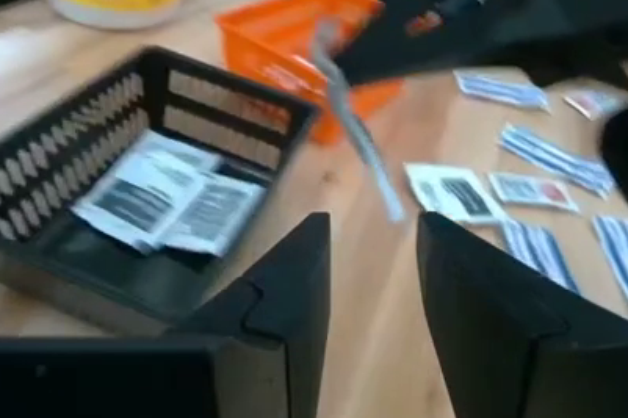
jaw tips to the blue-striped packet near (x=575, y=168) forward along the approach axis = 0.274 m.
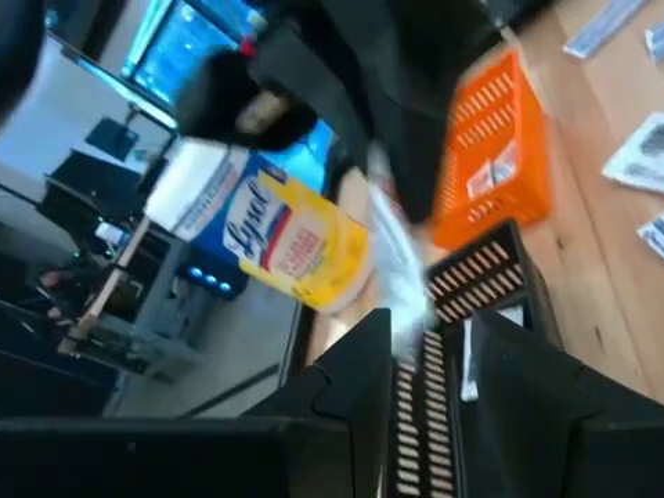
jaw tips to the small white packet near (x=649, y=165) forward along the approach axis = 0.189 m.
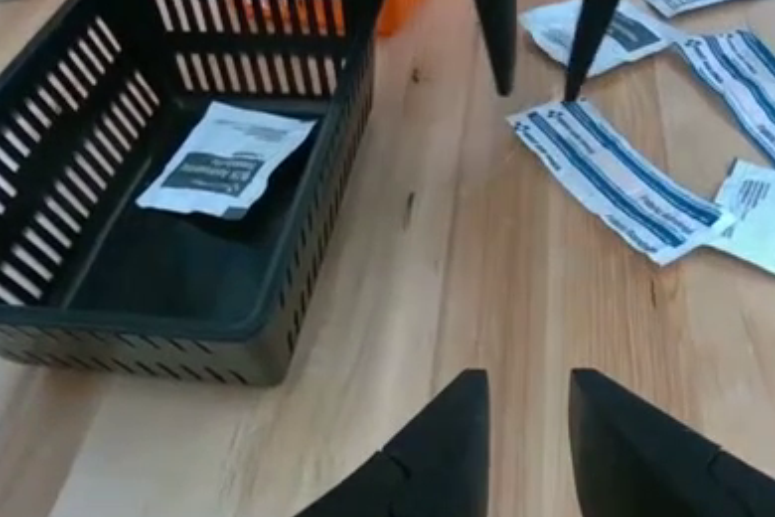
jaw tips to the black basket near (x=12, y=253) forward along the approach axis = 0.093 m.
